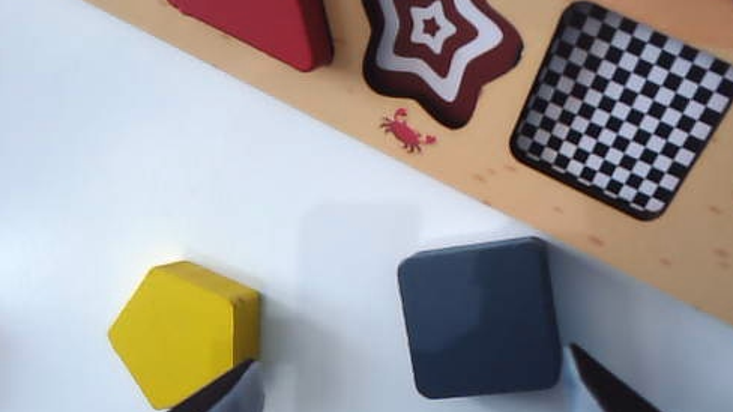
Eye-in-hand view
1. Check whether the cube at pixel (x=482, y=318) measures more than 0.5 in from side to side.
yes
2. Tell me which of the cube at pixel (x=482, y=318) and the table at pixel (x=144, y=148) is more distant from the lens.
the table
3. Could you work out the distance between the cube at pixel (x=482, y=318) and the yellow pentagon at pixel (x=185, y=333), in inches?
2.8 in
